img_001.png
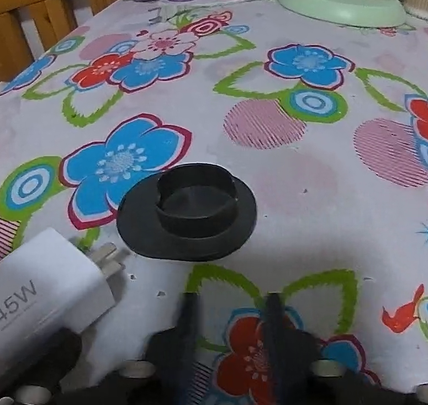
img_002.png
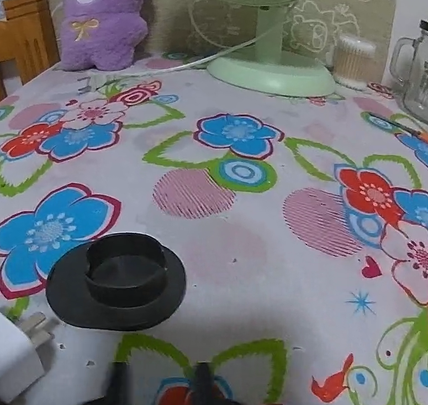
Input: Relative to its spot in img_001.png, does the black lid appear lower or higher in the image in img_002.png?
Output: lower
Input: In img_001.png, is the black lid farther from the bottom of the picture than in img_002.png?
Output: yes
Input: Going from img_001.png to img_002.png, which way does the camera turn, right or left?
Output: right
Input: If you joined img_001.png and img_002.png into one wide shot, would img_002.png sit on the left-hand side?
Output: no
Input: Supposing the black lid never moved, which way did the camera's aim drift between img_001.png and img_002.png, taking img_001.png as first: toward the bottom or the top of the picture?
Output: the top
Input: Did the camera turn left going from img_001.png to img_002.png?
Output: no
